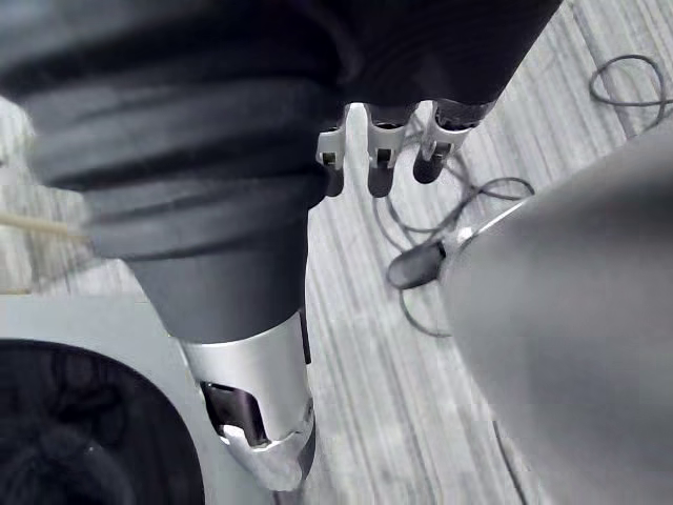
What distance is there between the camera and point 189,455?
493 millimetres

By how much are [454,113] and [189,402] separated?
1.868 feet

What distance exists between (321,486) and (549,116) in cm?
83.3

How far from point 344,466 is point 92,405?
0.475 metres

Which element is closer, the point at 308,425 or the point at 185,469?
the point at 308,425

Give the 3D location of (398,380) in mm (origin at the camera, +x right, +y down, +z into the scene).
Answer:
(136, 225, 614)

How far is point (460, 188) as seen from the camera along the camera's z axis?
1.952 ft

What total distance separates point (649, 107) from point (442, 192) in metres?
0.345

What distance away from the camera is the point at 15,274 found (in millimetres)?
1026

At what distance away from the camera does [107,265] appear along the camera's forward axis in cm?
86.9

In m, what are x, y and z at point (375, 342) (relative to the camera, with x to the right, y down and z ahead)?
(0.096, 0.156, 0.632)

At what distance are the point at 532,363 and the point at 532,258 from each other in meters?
0.033

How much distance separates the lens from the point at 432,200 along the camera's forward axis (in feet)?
2.002

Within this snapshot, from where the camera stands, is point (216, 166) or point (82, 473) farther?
point (82, 473)

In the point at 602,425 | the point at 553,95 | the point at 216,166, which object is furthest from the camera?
the point at 553,95

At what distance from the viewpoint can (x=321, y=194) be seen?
0.062 metres

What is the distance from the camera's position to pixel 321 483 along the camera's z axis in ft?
2.181

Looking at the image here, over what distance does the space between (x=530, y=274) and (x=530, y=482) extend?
631 mm

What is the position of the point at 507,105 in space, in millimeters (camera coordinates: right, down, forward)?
(325, -286, 575)

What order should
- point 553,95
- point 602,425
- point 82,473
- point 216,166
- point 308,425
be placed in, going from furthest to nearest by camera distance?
point 553,95, point 82,473, point 602,425, point 308,425, point 216,166

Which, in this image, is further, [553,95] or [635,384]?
[553,95]

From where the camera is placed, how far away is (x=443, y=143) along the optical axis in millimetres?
149

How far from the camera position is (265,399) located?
0.062 metres
